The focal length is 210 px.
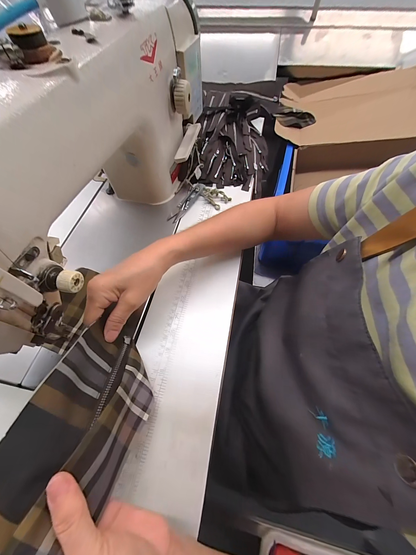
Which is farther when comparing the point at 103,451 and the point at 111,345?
the point at 111,345

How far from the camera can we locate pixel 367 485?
0.146 metres

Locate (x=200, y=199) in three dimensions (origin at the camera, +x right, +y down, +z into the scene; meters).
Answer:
(-0.015, -0.151, 0.410)

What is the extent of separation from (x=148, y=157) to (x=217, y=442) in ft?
1.605

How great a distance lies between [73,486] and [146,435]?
0.300 ft

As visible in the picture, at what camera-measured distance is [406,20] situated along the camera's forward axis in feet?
2.470

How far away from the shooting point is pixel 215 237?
284 millimetres

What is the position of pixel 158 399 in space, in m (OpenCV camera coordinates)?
(-0.059, 0.145, 0.251)

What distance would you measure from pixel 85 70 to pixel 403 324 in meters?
0.343

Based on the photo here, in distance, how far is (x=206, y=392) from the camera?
25.7cm

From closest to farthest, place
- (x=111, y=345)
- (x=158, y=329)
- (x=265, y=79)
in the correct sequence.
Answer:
(x=111, y=345) < (x=158, y=329) < (x=265, y=79)

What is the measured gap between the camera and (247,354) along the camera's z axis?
394 mm

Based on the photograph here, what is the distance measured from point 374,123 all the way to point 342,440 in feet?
3.068

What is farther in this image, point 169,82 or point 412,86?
point 412,86

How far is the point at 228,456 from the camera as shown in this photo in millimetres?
360

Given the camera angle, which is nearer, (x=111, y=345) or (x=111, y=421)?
(x=111, y=421)

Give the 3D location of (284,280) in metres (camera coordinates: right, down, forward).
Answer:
(0.125, 0.005, 0.343)

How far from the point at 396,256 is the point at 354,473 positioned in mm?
178

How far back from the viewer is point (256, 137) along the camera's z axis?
0.480m

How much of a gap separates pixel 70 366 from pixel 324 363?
0.229 meters

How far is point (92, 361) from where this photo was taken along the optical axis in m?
0.208

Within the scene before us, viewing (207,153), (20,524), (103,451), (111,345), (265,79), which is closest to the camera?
(20,524)

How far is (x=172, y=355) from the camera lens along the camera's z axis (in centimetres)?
27.3
